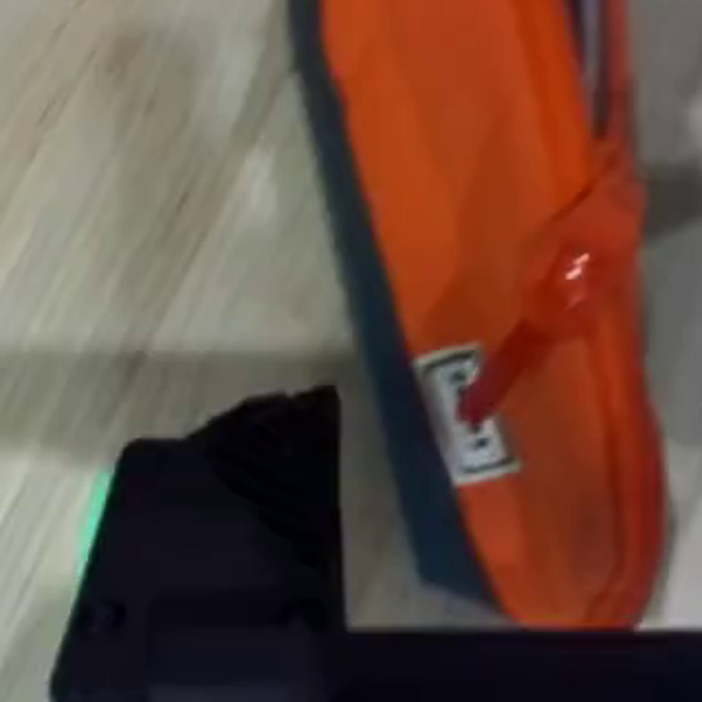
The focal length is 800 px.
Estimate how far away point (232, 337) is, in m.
0.25
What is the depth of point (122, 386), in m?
0.24
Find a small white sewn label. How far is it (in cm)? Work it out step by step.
Pixel: (476, 452)
Edge pixels: (443, 351), (487, 477)
Span in pixels = sqrt((487 - 443)^2 + (477 - 351)^2) = 133 px
Actual span: about 3.5 cm
Depth = focal length * actual span / span in pixels = 800 * 3.5 / 133 = 21.1 cm
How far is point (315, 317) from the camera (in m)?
0.26
